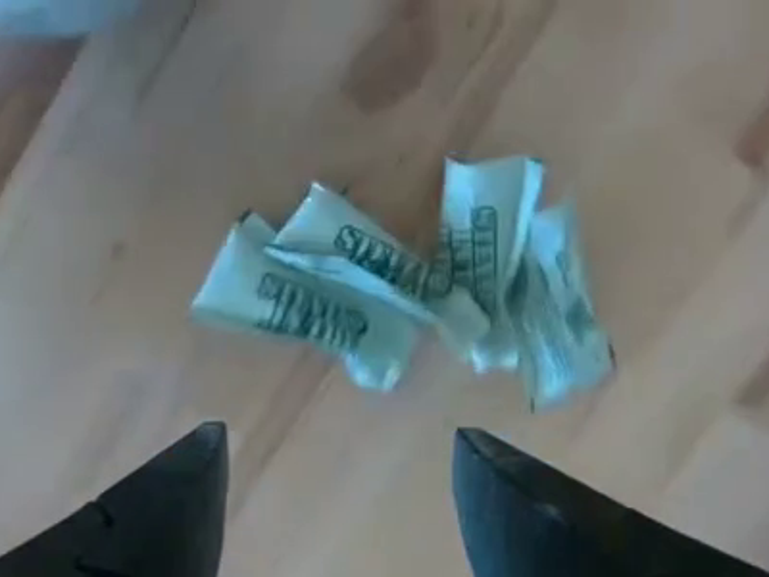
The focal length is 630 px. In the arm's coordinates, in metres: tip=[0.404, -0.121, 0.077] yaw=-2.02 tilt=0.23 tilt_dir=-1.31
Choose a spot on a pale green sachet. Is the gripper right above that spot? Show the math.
Pale green sachet: pixel (260, 297)
Where the gripper would land: (284, 370)
Error right in the image ≈ -0.007 m
Error up in the image ≈ 0.022 m
Image right, in the arm's axes = (cos(yaw), sin(yaw)) = (cos(-2.02), sin(-2.02)) = (-0.434, -0.901)
Image up, in the arm's axes = (-sin(yaw), cos(yaw)) = (0.901, -0.434)
Move = error right × image right + error up × image up = -0.007 × (-0.434, -0.901) + 0.022 × (0.901, -0.434) = (0.023, -0.003) m
New position = tip + move = (0.404, -0.121) + (0.023, -0.003) = (0.427, -0.124) m
Length of the move = √(0.023² + (-0.003)²) = 0.023 m
Lined up (within 0.02 m)? 0.023 ≥ 0.02, so no
